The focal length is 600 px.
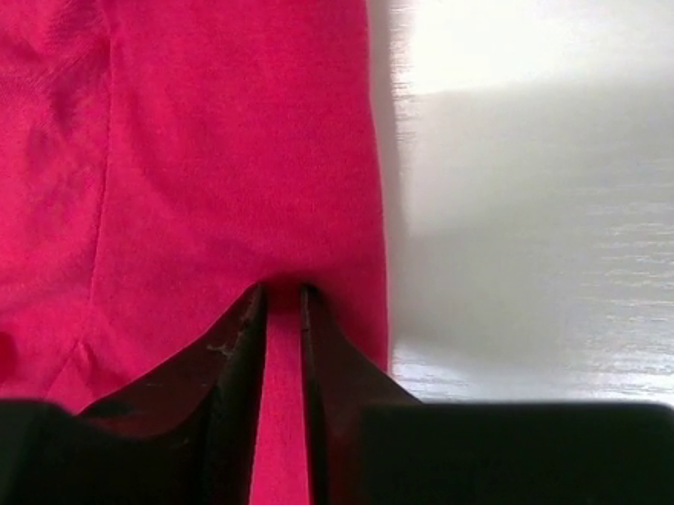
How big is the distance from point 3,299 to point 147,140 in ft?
0.227

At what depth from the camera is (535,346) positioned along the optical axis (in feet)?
0.460

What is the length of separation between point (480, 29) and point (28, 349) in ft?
0.488

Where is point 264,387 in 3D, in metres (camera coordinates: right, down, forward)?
(-0.018, 0.034, 0.151)

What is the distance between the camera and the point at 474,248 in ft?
0.449

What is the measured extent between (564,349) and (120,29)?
12.6 cm

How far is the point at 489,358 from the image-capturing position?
0.473 feet

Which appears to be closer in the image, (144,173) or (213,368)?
(213,368)

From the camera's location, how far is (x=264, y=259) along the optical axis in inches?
5.58

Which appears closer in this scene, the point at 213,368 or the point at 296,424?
the point at 213,368

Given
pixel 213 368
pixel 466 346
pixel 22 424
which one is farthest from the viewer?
pixel 466 346

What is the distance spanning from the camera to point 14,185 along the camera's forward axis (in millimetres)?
155

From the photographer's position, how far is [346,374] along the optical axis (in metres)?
0.093

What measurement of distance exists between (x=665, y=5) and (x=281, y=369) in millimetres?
113

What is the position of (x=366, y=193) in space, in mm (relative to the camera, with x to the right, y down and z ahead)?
(6, -13, 134)

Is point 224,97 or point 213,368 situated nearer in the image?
point 213,368

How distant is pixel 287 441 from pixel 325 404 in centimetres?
7.9

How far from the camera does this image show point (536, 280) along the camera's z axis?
5.34 inches

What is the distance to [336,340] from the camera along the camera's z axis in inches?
4.32

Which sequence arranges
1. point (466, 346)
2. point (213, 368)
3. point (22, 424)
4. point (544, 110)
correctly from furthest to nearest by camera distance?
point (466, 346), point (544, 110), point (213, 368), point (22, 424)

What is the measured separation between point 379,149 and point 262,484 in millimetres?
92

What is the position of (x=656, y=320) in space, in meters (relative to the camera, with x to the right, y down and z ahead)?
(0.068, 0.014, 0.132)

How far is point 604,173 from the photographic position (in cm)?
12.5
